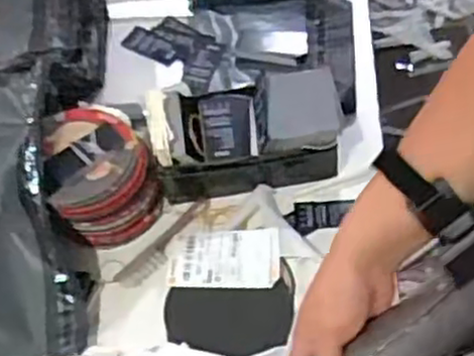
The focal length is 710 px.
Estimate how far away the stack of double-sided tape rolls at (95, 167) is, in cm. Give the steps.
Edge pixels: (102, 105), (102, 249)
Real size ≈ 17.8 cm
Size in the image = 249 - 105 = 144 px
Depth = focal length · real size / size in the image = 710 · 17.8 / 144 = 87.8 cm
